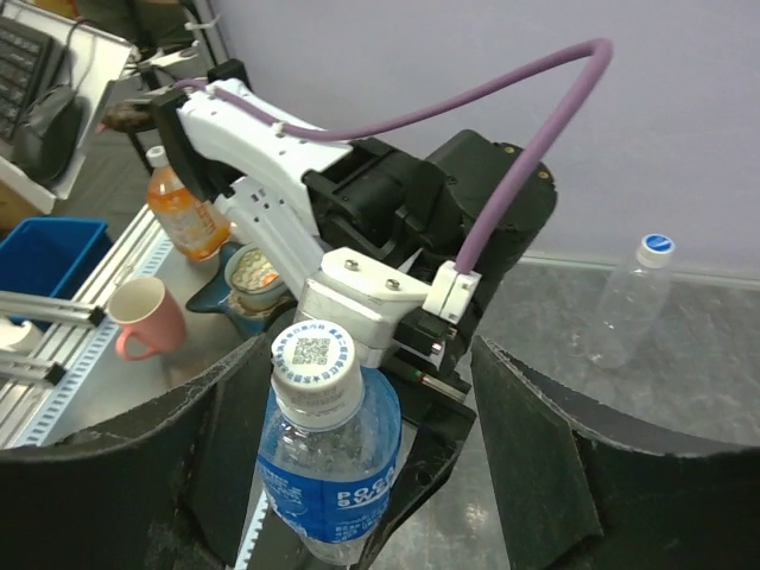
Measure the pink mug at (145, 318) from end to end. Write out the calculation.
Physical size ≈ 11.3 cm
Edges: (136, 279), (154, 354)
Size in pixels = √((154 − 136)² + (354 − 279)²) = 77 px
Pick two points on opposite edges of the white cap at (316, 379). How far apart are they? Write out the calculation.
Physical size ≈ 3.7 cm
Edges: (302, 322), (328, 428)
Size in pixels = √((328 − 302)² + (428 − 322)²) = 109 px
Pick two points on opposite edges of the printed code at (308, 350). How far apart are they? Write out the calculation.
Physical size ≈ 1.1 cm
Edges: (295, 350), (328, 352)
Size in pixels = √((328 − 295)² + (352 − 350)²) = 33 px
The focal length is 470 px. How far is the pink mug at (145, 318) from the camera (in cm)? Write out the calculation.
Depth = focal length × physical size / size in pixels = 470 × 11.3 / 77 = 69.0 cm
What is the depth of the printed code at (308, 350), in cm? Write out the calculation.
Depth = focal length × physical size / size in pixels = 470 × 1.1 / 33 = 15.7 cm
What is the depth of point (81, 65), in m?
0.49
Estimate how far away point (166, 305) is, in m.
0.66
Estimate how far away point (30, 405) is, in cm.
68.4
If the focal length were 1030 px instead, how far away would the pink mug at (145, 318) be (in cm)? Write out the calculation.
Depth = focal length × physical size / size in pixels = 1030 × 11.3 / 77 = 151.2 cm
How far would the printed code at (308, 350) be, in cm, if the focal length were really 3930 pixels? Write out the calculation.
Depth = focal length × physical size / size in pixels = 3930 × 1.1 / 33 = 131.0 cm
